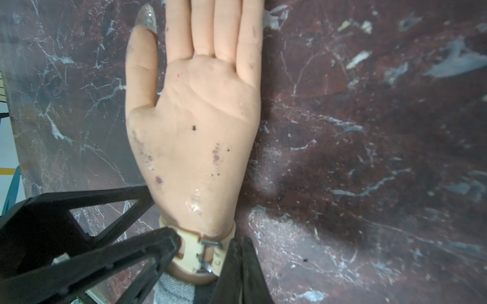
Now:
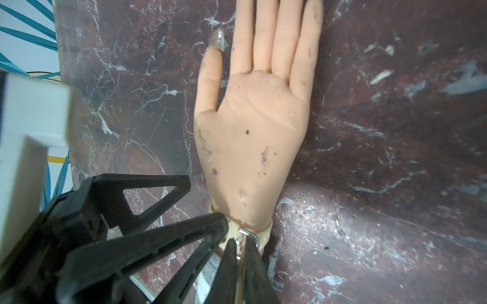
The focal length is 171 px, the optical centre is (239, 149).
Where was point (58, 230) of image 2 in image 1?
moved
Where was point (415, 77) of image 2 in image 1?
[396, 59]
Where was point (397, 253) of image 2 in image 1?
[382, 263]
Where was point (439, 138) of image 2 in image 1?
[424, 130]
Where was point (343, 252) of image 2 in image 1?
[323, 264]
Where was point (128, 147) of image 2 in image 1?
[83, 153]
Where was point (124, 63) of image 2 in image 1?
[70, 54]
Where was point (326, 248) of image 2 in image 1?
[305, 260]
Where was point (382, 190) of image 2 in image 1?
[363, 192]
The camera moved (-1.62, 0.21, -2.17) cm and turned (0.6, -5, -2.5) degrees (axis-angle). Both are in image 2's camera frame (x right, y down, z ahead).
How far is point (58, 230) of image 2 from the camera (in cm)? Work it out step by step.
In image 1: it moved, so can't triangulate
Depth ≈ 9.8 cm
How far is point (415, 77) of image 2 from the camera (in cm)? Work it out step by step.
In image 1: (396, 59)
Lens distortion: small, but non-square pixels can throw off triangulation
Depth ≈ 9.6 cm
